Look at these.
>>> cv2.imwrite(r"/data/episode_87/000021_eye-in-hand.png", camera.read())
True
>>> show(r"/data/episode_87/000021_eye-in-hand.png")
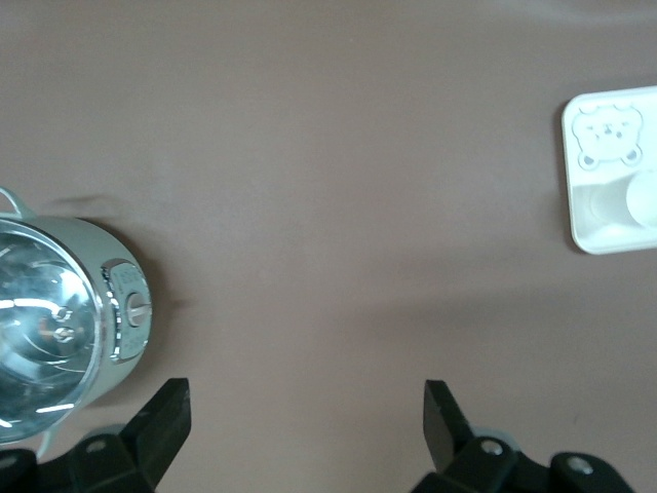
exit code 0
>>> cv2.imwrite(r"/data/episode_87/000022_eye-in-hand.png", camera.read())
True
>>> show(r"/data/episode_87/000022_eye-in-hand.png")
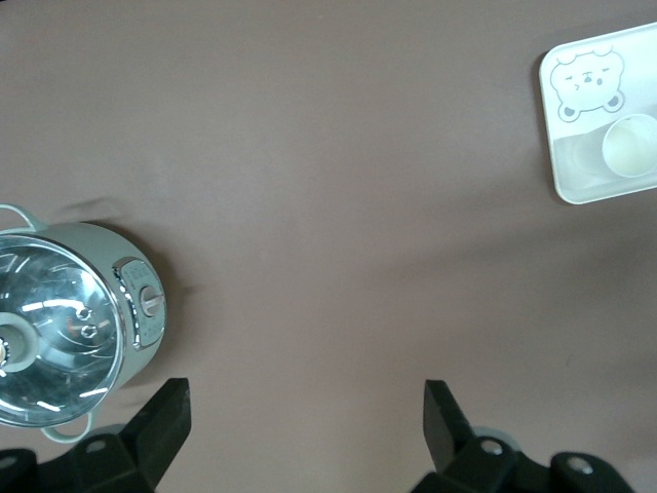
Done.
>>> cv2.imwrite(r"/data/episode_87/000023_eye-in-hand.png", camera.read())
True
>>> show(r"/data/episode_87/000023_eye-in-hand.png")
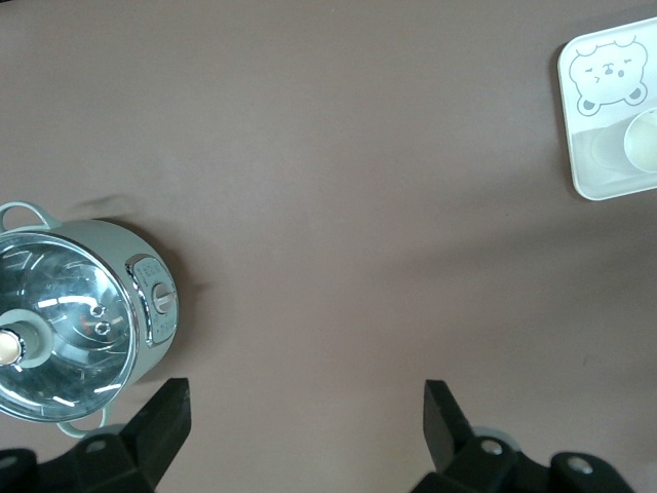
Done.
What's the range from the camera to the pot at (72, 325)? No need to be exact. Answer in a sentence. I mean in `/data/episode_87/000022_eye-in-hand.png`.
From where the picture was taken, the pot at (72, 325) is about 53 cm away.

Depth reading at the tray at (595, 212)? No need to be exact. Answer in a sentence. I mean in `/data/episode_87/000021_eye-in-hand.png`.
The tray at (595, 212) is at a depth of 55 cm.

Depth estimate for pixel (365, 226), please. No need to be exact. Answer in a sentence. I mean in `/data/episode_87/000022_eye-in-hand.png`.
Seen from the camera, pixel (365, 226) lies at a depth of 59 cm.

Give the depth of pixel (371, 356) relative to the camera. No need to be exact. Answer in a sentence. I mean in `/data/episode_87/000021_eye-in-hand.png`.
The estimated depth of pixel (371, 356) from the camera is 56 cm.

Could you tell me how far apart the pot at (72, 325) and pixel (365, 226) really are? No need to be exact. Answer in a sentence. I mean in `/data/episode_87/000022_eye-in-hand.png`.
A string stretched from the pot at (72, 325) to pixel (365, 226) would measure 43 cm.

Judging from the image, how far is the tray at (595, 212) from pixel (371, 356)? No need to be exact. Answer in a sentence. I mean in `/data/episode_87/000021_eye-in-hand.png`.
The straight-line distance between the tray at (595, 212) and pixel (371, 356) is 37 cm.

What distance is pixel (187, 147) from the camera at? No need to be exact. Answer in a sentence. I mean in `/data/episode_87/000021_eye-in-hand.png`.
Looking through the camera, pixel (187, 147) is about 54 cm away.

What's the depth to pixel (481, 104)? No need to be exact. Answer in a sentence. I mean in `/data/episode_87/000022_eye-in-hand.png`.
Pixel (481, 104) sits 56 cm from the camera.

